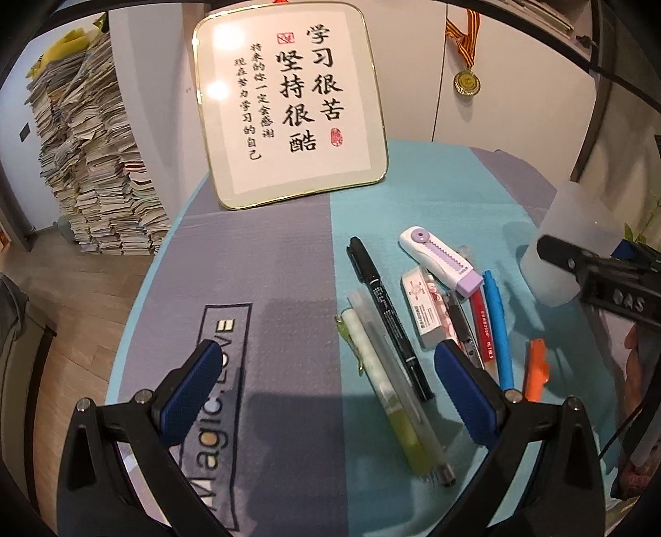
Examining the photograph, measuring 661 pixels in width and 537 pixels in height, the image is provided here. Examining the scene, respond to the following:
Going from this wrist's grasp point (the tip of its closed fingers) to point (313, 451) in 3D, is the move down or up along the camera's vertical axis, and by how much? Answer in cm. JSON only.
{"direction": "down", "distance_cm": 6.7}

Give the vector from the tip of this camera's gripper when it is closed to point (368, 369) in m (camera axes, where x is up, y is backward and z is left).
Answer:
(-0.025, -0.011, -0.022)

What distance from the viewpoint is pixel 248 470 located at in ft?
0.34

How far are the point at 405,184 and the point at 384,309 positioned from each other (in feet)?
0.58

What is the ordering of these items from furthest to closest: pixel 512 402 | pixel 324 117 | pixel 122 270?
1. pixel 122 270
2. pixel 324 117
3. pixel 512 402

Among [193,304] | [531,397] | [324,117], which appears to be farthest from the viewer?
[324,117]

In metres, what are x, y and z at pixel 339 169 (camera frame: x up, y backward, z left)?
(0.107, -0.258, -0.008)

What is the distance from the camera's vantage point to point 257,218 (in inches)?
9.46

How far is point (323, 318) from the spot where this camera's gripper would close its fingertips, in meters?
0.04

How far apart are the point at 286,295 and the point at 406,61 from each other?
54.2 centimetres

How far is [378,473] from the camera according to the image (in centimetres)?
10.5

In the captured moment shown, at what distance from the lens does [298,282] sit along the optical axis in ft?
0.63

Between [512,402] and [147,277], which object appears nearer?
[512,402]

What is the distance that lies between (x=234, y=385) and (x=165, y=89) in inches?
24.24

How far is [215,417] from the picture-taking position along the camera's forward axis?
0.12 metres

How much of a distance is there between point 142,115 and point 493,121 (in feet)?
2.88

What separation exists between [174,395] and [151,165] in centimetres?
71.6

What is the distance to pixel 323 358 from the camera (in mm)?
153

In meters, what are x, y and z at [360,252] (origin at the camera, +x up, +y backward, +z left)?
(0.014, -0.201, -0.022)

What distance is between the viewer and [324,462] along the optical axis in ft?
0.36

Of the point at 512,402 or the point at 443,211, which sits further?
the point at 443,211

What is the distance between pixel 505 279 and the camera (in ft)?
0.61

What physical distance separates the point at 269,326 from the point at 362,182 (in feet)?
0.61

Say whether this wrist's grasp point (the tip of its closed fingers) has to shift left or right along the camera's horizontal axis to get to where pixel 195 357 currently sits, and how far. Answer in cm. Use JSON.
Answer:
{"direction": "left", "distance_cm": 5.4}

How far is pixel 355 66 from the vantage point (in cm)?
21.2

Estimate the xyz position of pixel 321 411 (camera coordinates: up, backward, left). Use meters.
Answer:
(-0.082, -0.131, 0.006)

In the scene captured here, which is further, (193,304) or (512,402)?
(193,304)
